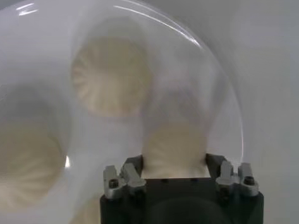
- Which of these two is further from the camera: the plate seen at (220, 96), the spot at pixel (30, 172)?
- the plate seen at (220, 96)
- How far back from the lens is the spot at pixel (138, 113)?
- about 244 mm
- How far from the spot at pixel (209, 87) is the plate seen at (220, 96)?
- about 18 mm
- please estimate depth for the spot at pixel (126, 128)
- about 243 mm
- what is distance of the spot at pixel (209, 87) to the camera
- about 241 mm
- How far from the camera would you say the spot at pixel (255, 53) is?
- about 264 mm
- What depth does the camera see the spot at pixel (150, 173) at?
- about 216 mm
